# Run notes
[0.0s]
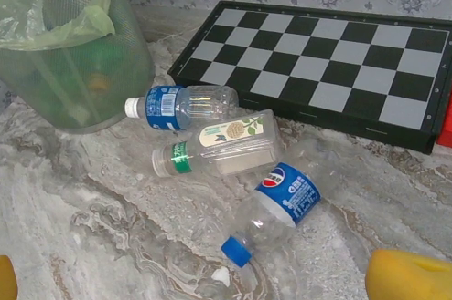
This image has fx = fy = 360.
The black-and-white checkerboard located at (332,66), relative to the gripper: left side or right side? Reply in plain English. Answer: I'd say right.
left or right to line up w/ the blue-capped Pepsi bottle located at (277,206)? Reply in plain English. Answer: Pretty sure it's right.
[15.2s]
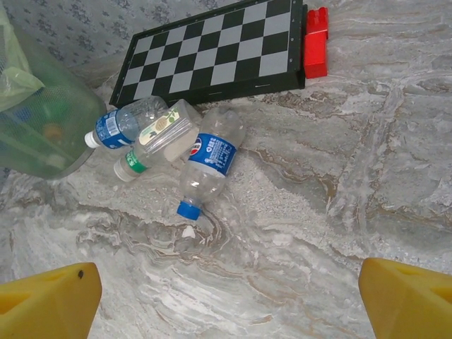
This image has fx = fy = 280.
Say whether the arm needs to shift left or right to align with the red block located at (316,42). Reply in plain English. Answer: Right for the red block located at (316,42).
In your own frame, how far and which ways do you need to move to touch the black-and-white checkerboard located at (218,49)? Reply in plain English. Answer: Approximately 0.5 inches left, 2.3 inches up and 17.0 inches forward.
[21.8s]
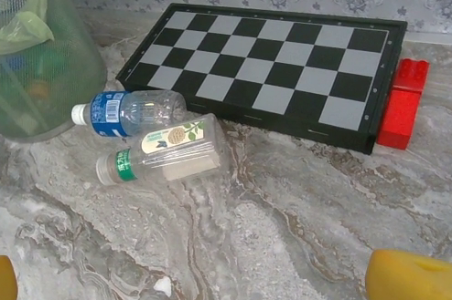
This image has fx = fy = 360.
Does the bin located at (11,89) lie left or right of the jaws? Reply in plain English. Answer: Left!
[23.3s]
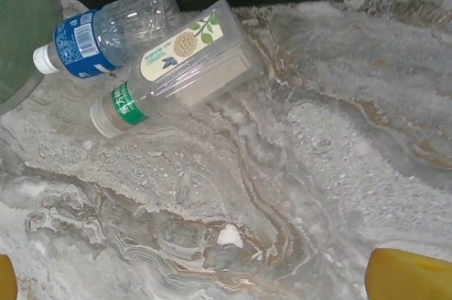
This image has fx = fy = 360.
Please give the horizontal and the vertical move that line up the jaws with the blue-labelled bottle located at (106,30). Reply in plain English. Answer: 3.0 inches left and 0.7 inches up in the tool frame.
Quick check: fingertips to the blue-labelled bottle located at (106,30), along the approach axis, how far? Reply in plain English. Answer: 10.9 inches more.
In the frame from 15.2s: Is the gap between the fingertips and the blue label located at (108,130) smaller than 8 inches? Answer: No.
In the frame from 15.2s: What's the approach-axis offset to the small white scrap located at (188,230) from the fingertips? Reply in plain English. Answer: 9.8 inches or so.
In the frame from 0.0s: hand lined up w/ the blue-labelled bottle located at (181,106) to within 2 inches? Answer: No.
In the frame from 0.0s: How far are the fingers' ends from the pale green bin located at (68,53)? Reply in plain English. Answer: 16.0 inches in a straight line.
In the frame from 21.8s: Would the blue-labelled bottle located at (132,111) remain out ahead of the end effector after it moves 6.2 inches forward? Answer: Yes.
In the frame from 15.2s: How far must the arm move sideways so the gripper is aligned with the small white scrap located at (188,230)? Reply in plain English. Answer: Something like 2.2 inches left.
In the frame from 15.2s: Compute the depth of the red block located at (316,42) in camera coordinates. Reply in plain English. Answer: 15.6 inches from the camera.
